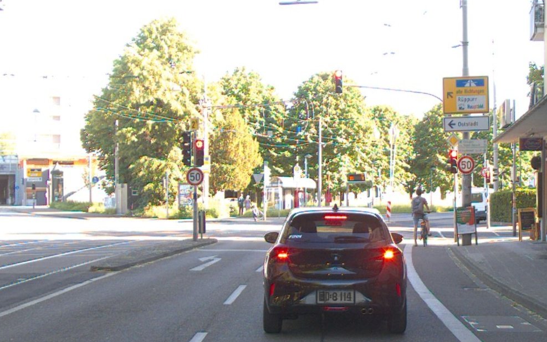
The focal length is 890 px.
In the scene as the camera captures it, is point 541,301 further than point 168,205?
No

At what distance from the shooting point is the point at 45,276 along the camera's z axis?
1834cm

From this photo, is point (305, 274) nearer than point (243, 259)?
Yes

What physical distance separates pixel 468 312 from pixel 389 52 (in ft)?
60.2

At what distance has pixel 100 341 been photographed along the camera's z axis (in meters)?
10.0

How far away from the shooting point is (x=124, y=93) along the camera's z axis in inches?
2829

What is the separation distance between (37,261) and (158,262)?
309 centimetres

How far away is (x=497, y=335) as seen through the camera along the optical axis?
34.1ft

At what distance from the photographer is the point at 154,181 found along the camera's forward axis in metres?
73.2

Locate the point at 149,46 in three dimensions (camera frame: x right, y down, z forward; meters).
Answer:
(-9.71, -9.34, 72.65)

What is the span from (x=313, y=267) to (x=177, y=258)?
47.1 feet

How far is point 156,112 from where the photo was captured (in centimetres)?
7306

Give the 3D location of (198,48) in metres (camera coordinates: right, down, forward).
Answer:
(-6.01, -9.40, 73.81)

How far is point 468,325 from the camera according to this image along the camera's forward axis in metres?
11.4

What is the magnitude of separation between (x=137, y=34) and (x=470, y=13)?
4892 cm

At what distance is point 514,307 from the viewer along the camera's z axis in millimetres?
13232

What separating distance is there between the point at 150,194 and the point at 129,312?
6136 centimetres

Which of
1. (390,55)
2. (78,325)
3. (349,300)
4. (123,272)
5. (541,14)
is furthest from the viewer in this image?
(390,55)

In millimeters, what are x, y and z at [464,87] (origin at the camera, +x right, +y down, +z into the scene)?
(6363, -2658, 29542)

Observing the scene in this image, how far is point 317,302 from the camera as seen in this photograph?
9.62 meters

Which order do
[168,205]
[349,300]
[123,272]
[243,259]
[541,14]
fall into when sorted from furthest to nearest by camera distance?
[168,205], [541,14], [243,259], [123,272], [349,300]

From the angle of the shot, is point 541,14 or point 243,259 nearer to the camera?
point 243,259

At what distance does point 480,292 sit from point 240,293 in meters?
4.26
